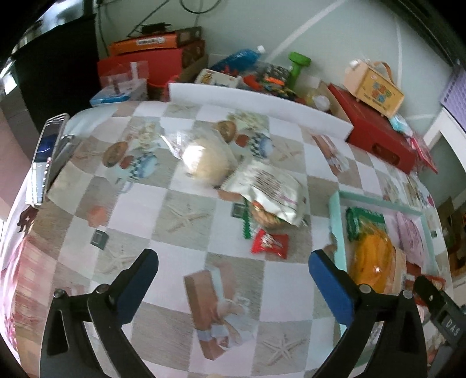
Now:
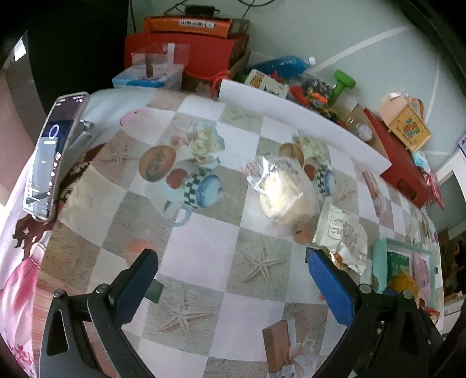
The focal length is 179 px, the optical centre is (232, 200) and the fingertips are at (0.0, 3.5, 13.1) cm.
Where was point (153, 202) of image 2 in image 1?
[109, 180]
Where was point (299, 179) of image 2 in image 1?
[208, 142]
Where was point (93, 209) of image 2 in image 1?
[70, 190]
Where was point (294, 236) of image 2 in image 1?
[219, 193]
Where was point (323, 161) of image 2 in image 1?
[260, 130]
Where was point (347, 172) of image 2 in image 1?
[290, 137]
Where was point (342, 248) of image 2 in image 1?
[258, 194]
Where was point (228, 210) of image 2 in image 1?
[161, 178]
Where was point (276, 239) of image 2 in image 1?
[200, 197]
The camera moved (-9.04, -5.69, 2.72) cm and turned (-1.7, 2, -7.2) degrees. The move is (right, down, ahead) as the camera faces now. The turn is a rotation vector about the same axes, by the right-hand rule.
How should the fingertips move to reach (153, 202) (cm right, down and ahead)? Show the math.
Match in image 1: (109, 180)
Lens distortion: too large to triangulate
Depth ≈ 16.9 cm
Right of the camera ≈ -7.9 cm
Down from the camera ≈ 0.2 cm
From the fingertips = (right, down, depth) - fingertips = (-7.9, 0.2, 16.9) - (0.0, 3.5, 13.1) = (-7.9, -3.3, 3.8) cm
Is that point where the fingertips would close? no
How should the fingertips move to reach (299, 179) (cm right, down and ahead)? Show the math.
Match in image 1: (208, 142)
Lens distortion: small
Without the rotation = (208, 142) rotated by (1.7, -2, 7.2) degrees = (209, 133)
Parallax in x = 209 - 299 = -90 px
Pixels from centre = 209 - 232 = -23 px
Depth = (focal length × move right - pixels from centre × move ahead) / parallax = (179 × (-9.04) - (-23) × 2.72) / (-90) = (-1618.16 - (-62.56)) / (-90) = -1555.6 / (-90) = 17.3 cm
Right of the camera ≈ 6.9 cm
Down from the camera ≈ -2.1 cm
From the fingertips = (right, down, depth) - fingertips = (6.9, -2.1, 17.3) - (0.0, 3.5, 13.1) = (6.9, -5.6, 4.2) cm
Is that point where the fingertips would close? no
